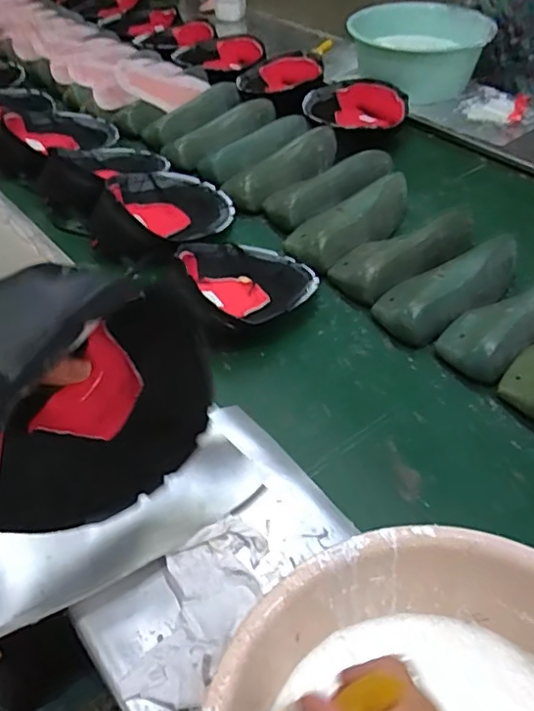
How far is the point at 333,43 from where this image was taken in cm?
160.9

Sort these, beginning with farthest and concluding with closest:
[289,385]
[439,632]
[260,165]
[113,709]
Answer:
1. [260,165]
2. [289,385]
3. [113,709]
4. [439,632]

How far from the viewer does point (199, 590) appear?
1.633 ft

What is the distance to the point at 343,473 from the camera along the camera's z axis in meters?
0.64

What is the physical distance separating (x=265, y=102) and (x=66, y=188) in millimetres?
454

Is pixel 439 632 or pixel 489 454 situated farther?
pixel 489 454

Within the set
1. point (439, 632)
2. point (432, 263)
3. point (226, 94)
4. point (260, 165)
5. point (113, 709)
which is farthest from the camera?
point (226, 94)

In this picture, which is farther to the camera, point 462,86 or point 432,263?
point 462,86

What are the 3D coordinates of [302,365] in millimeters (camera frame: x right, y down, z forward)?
(46, 13, 760)

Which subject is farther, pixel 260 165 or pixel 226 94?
pixel 226 94

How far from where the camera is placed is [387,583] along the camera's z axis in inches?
17.04

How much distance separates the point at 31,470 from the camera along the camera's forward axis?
0.40m

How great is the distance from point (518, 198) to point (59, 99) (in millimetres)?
1030

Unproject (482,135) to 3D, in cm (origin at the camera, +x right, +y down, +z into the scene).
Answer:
(44.1, -45.0, 121.0)

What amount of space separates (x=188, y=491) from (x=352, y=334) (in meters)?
0.35

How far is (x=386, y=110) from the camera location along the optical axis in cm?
127.4

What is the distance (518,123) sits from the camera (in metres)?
1.23

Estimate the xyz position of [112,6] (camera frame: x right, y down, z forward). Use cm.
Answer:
(-47.8, -108.2, 183.9)

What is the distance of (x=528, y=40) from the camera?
1.37 m

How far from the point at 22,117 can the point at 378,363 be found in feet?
2.83

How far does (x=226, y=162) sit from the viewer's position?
1.08 metres

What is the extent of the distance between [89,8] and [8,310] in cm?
179.5

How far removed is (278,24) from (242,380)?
1475mm
